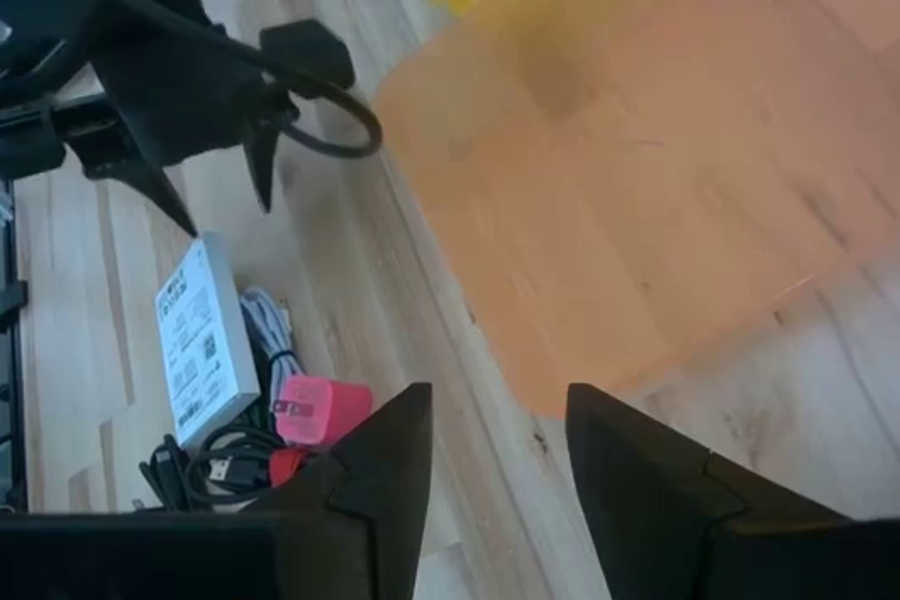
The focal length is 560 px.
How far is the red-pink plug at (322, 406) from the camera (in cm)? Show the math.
Real size: about 3.5 cm
Opposite edges: (315, 448), (327, 379)
Size in the image = sqrt((327 - 315)^2 + (448 - 379)^2) = 70 px
Depth = focal length * real size / size in the image = 560 * 3.5 / 70 = 28.0 cm
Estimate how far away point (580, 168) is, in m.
0.288
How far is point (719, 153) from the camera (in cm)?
25.8
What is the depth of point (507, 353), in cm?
28.5
